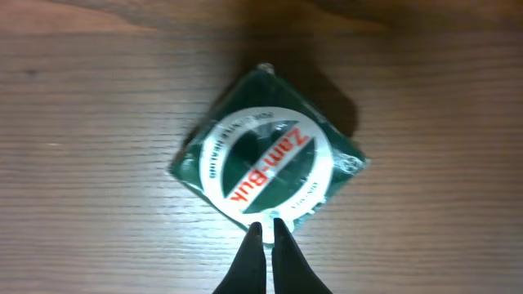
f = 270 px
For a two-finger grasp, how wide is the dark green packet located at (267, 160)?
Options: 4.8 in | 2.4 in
2.4 in
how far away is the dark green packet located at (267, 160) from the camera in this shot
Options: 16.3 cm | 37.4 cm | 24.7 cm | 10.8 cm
10.8 cm
